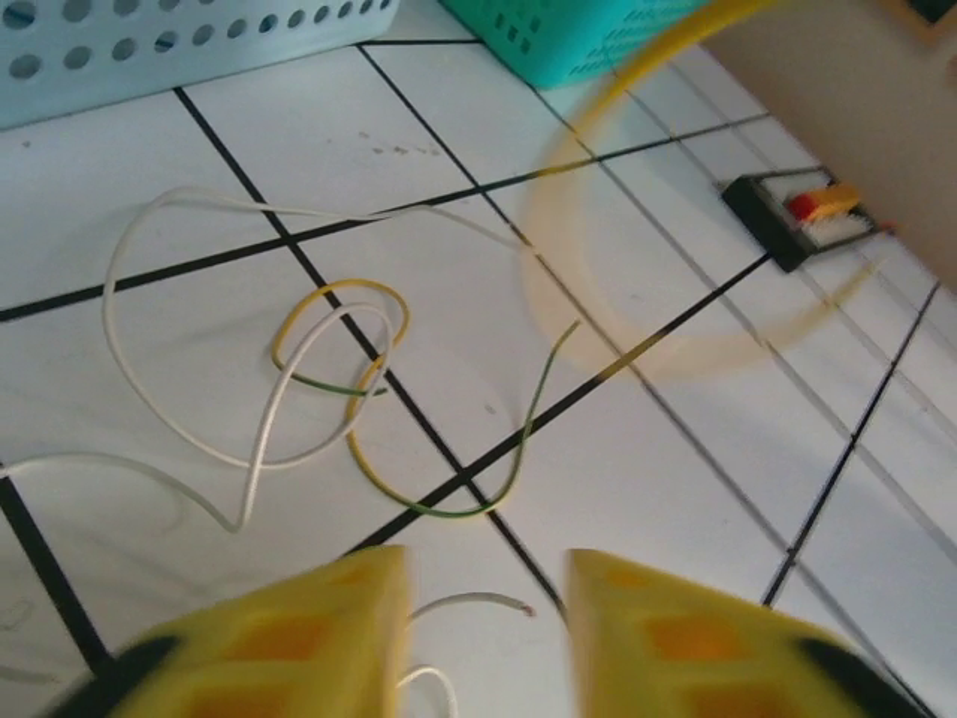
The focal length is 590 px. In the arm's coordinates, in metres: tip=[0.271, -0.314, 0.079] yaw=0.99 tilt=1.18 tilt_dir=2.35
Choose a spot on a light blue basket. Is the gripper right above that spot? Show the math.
Light blue basket: at (75, 56)
Where the gripper would land: (353, 660)
Gap right in the picture ≈ -0.114 m
Gap up in the picture ≈ 0.144 m
Picture right, in the arm's axes = (cos(yaw), sin(yaw)) = (cos(0.99), sin(0.99)) = (0.549, 0.836)
Picture up, in the arm's axes = (-sin(yaw), cos(yaw)) = (-0.836, 0.549)
Move = gap right × picture right + gap up × picture up = -0.114 × (0.549, 0.836) + 0.144 × (-0.836, 0.549) = (-0.183, -0.016) m
Goal = tip + move = (0.271, -0.314) + (-0.183, -0.016) = (0.088, -0.330) m
Distance to move = √((-0.183)² + (-0.016)²) = 0.184 m
Lined up (within 0.02 m)? 0.184 ≥ 0.02, so no
